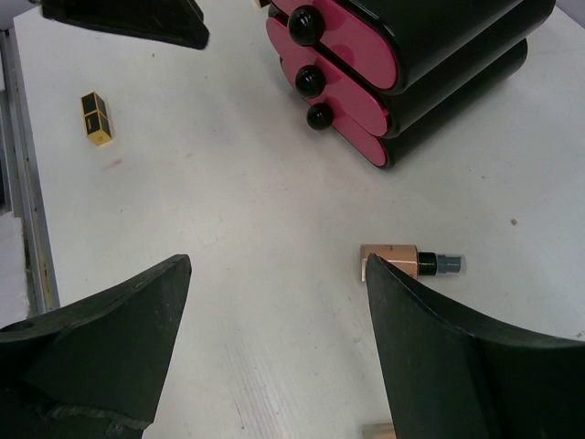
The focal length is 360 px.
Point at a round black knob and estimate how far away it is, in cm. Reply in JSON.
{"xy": [305, 20], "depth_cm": 28.7}
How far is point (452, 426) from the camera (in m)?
0.074
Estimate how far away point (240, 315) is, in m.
0.368
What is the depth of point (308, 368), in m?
0.339
